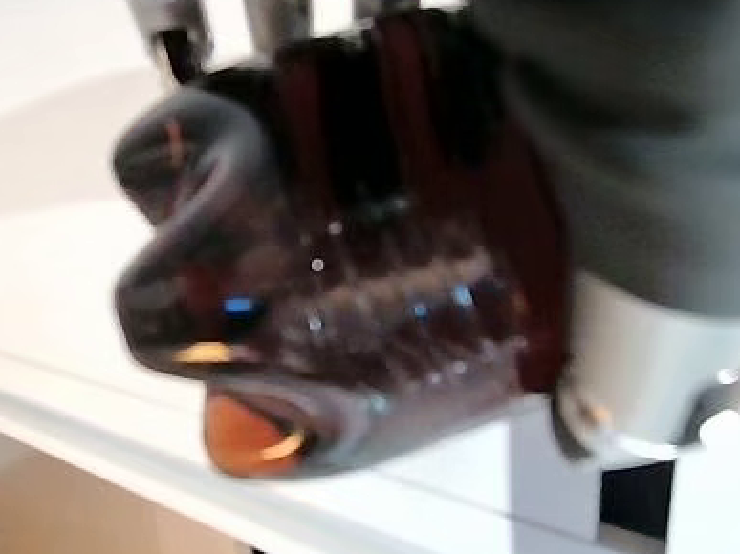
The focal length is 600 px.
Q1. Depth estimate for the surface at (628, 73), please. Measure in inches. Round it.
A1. Around 2in.

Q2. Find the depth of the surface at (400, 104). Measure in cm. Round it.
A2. Close to 10cm.

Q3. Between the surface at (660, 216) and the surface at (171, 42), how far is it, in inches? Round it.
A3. I get 5in.

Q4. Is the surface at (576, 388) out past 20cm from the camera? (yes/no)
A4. no

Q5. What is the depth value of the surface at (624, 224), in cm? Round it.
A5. Looks like 7cm.

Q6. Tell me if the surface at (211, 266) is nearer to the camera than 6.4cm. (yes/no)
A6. no

